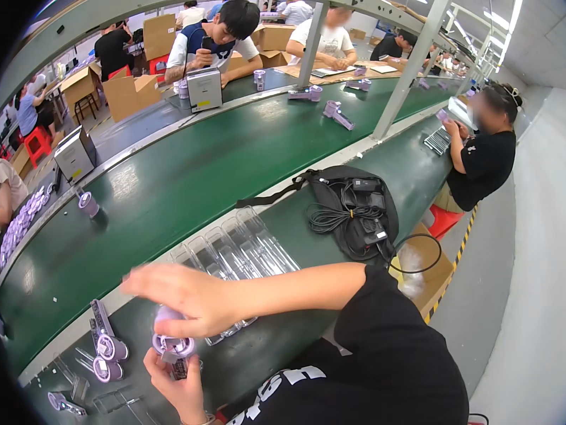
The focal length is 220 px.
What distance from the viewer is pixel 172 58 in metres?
0.75

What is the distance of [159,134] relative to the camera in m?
0.65

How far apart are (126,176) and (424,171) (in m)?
1.06

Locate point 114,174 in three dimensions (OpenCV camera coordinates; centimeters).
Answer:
(-56.4, -12.4, 55.3)

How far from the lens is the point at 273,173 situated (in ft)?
2.01

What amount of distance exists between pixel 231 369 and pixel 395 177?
0.73m

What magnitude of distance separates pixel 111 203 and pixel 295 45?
1.32 meters

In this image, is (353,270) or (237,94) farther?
(237,94)

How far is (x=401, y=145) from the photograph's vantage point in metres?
0.80

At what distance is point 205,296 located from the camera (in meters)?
0.21

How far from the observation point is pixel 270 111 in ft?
2.61

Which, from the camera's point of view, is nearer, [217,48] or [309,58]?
[309,58]

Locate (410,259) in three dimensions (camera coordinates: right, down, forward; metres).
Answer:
(0.751, 0.280, 1.109)

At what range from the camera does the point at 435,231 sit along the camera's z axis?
1142 mm

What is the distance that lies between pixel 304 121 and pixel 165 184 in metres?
0.57

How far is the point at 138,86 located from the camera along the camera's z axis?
5.056 feet

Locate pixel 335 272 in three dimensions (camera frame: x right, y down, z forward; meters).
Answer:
(0.072, 0.083, 0.288)

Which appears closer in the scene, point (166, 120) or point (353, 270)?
point (353, 270)

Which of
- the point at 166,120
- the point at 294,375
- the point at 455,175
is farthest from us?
the point at 455,175

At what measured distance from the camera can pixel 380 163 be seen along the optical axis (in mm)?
687

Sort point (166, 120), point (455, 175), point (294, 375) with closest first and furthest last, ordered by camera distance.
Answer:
1. point (294, 375)
2. point (166, 120)
3. point (455, 175)

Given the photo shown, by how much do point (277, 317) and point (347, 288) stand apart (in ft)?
0.77

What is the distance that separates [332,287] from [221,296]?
0.15 meters
